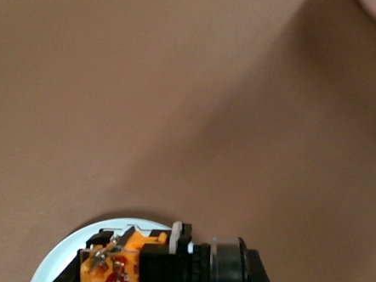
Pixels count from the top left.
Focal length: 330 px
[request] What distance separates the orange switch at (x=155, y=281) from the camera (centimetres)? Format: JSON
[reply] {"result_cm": 12.6}
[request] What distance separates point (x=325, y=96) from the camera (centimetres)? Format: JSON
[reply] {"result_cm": 35.5}
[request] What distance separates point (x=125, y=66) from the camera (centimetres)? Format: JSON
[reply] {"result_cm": 33.5}
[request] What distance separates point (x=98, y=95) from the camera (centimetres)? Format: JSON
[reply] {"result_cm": 33.2}
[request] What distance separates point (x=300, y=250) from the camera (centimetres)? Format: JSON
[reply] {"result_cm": 34.7}
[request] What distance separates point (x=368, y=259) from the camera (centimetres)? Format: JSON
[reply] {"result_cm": 35.5}
